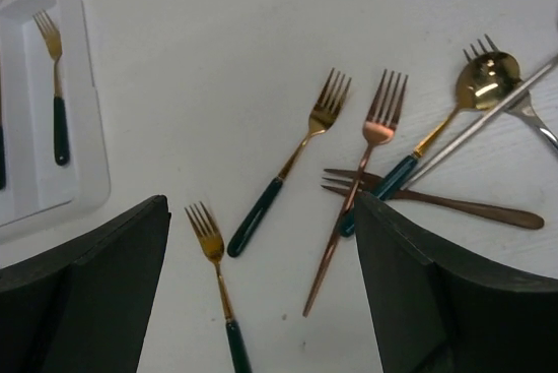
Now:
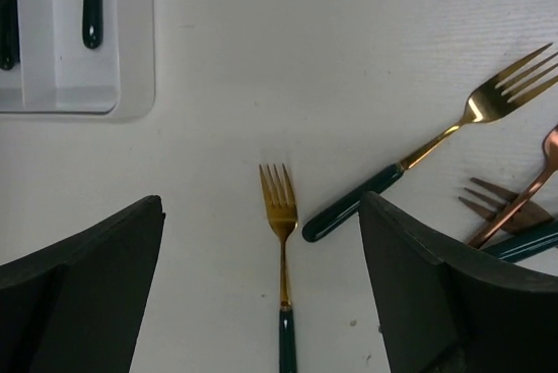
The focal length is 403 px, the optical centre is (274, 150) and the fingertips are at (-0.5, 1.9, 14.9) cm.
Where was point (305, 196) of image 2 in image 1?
[224, 224]
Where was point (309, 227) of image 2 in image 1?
[231, 244]
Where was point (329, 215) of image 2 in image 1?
[242, 231]
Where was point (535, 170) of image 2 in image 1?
[362, 151]
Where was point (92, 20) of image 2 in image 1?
[61, 148]
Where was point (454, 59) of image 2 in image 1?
[292, 98]
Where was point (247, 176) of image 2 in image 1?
[181, 222]
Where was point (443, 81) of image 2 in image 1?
[290, 114]
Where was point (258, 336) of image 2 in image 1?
[216, 358]
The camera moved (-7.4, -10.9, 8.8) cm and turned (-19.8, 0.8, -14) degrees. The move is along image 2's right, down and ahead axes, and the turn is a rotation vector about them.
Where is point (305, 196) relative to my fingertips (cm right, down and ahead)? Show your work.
Same point in image 1: (224, 224)
Lens distortion: small
Without the rotation = (224, 224) rotated by (19.8, -0.8, 14) degrees = (219, 70)
Shift in y = 70 - 196 = -126 px
Pixels from centre = 70 - 150 = -80 px
Depth = (focal length × move down - pixels from centre × move ahead) / shift = (403 × (-10.9) - (-80) × 8.8) / (-126) = (-4392.7 - (-704)) / (-126) = -3688.7 / (-126) = 29.3 cm
Right of the camera = (x - centre x) × depth / focal length = (305 - 274) × 29.3 / 403 = 2.3 cm
Down from the camera = (y - centre y) × depth / focal length = (196 - 150) × 29.3 / 403 = 3.3 cm
From the fingertips = (right, down, depth) - fingertips = (2.3, 3.3, 29.3) - (-0.5, 1.9, 14.9) = (2.8, 1.4, 14.4) cm
Between the fingers? no
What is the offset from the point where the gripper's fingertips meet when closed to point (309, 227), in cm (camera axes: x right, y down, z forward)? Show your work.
Same point in image 1: (231, 244)
Lens distortion: small
Without the rotation = (231, 244) rotated by (19.8, -0.8, 14) degrees = (222, 91)
Shift in y = 91 - 227 = -136 px
Pixels from centre = 91 - 150 = -59 px
Depth = (focal length × move down - pixels from centre × move ahead) / shift = (403 × (-10.9) - (-59) × 8.8) / (-136) = (-4392.7 - (-519.2)) / (-136) = -3873.5 / (-136) = 28.5 cm
Right of the camera = (x - centre x) × depth / focal length = (309 - 274) × 28.5 / 403 = 2.5 cm
Down from the camera = (y - centre y) × depth / focal length = (227 - 150) × 28.5 / 403 = 5.4 cm
From the fingertips = (right, down, depth) - fingertips = (2.5, 5.4, 28.5) - (-0.5, 1.9, 14.9) = (3.0, 3.5, 13.6) cm
Between the fingers? no
